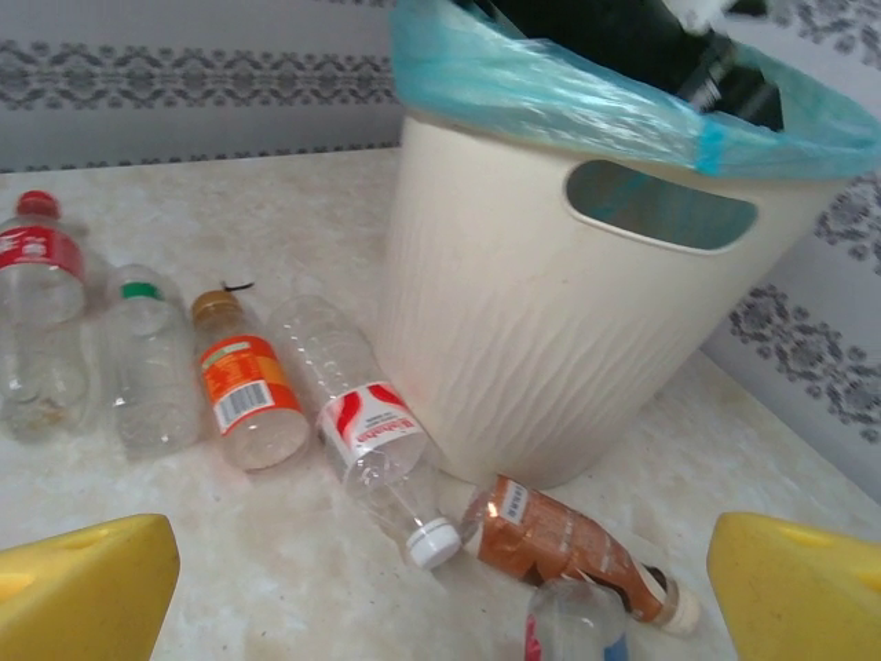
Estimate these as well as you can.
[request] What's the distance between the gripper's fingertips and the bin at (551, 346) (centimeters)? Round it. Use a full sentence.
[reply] The straight-line distance between the gripper tips and the bin at (551, 346) is 22 centimeters.
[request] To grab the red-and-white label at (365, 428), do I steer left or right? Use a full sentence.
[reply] Compared with the jaws, the red-and-white label at (365, 428) is off to the left.
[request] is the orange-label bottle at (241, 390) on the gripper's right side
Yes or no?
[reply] No
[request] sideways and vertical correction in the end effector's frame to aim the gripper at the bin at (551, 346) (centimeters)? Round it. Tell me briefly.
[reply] Go 6 centimeters to the right and 6 centimeters down.
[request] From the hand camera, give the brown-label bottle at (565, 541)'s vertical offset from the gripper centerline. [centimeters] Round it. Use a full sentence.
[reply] The up/down offset of the brown-label bottle at (565, 541) from the tool axis, in the gripper frame, is 19 centimeters down.
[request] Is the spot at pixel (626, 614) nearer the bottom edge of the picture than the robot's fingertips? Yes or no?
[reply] Yes.
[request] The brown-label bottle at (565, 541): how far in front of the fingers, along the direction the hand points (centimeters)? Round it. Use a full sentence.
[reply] The along-axis distance from the fingertips to the brown-label bottle at (565, 541) works out to 18 centimeters.
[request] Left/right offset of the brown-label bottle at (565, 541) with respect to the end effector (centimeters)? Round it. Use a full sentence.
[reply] I need to move sideways to line up with the brown-label bottle at (565, 541), and the move is 8 centimeters to the right.
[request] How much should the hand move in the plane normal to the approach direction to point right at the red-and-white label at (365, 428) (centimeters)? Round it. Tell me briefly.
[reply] It's 5 centimeters to the left and 14 centimeters down.
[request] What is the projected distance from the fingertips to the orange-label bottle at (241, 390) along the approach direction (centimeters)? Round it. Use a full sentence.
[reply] Along the gripper's pointing direction, the orange-label bottle at (241, 390) lies ahead of the fingertips by 23 centimeters.
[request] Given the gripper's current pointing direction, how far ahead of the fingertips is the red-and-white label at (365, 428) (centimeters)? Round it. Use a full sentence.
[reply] For the fingertips to be even with the red-and-white label at (365, 428), the arm must advance 22 centimeters.
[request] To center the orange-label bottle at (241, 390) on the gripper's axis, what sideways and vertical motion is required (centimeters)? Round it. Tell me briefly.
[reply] Go 13 centimeters to the left and 11 centimeters down.
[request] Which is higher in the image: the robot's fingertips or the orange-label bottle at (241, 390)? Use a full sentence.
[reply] In the image, the orange-label bottle at (241, 390) appears higher than the robot's fingertips.
